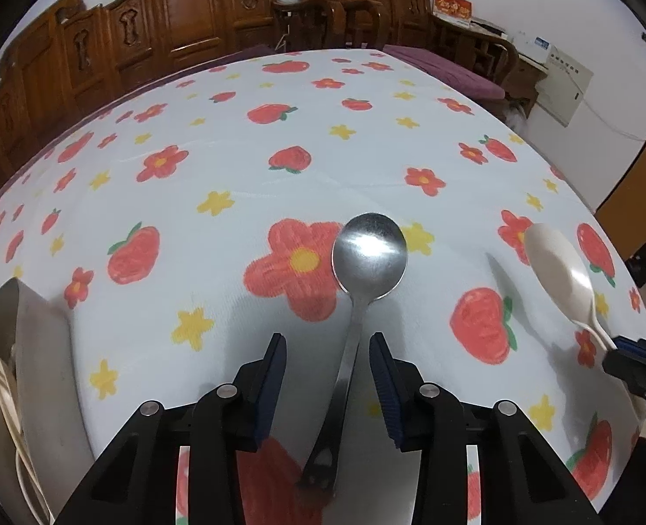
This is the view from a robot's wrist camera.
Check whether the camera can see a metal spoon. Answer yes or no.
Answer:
yes
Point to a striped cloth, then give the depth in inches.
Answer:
The camera can't see the striped cloth from here.
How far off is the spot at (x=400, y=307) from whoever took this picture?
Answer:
5.7 inches
